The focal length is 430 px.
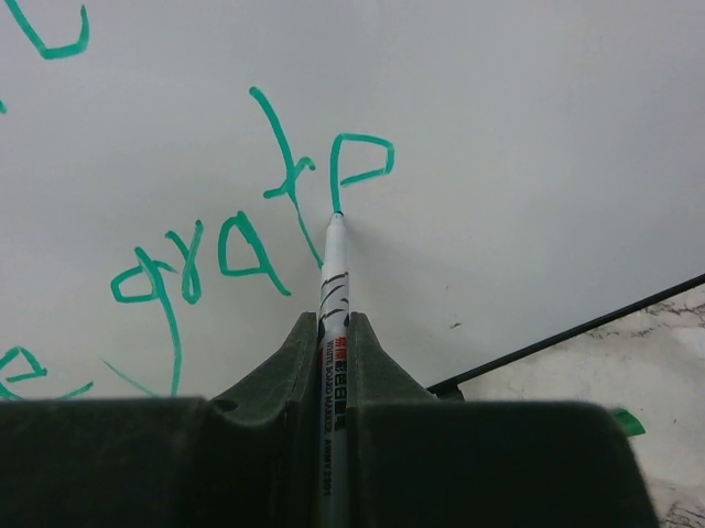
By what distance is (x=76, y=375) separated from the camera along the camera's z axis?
209mm

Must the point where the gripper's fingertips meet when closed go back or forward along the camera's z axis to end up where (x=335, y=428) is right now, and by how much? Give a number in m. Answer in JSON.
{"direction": "back", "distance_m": 0.050}

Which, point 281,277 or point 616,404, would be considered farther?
point 616,404

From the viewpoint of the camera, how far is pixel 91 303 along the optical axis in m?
0.187

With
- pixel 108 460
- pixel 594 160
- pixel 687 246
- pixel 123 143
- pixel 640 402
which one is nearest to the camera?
pixel 108 460

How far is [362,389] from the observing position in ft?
0.271

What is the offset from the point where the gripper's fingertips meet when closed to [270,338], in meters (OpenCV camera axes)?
(-0.035, 0.015, 0.058)

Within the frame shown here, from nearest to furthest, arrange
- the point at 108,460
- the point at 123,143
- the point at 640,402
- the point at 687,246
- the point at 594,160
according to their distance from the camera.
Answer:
the point at 108,460 < the point at 123,143 < the point at 594,160 < the point at 687,246 < the point at 640,402

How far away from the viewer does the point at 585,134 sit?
0.555ft

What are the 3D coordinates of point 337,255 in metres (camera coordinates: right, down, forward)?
(-0.007, -0.004, 0.160)

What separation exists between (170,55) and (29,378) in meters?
0.172

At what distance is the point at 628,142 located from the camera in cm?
17.3

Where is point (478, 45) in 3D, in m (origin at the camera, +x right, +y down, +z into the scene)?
(0.043, -0.077, 0.148)

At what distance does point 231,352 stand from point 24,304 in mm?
90

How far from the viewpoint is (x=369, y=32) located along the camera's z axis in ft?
0.470

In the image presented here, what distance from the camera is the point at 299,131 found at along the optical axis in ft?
0.516

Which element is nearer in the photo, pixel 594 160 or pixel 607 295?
pixel 594 160

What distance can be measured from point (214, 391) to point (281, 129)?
0.140 metres

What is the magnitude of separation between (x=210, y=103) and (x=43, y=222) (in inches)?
3.25

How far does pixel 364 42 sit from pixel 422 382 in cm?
16.9

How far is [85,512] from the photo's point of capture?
30mm

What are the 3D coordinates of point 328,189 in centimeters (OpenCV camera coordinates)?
(-1.1, -3.0, 17.1)

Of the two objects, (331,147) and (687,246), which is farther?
(687,246)

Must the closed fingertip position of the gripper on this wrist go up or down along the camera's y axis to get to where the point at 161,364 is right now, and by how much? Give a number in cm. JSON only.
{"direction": "down", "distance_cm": 2.8}

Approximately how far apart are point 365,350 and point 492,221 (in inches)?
4.15

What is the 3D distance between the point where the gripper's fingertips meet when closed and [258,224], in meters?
0.056

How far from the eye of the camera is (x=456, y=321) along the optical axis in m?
0.214
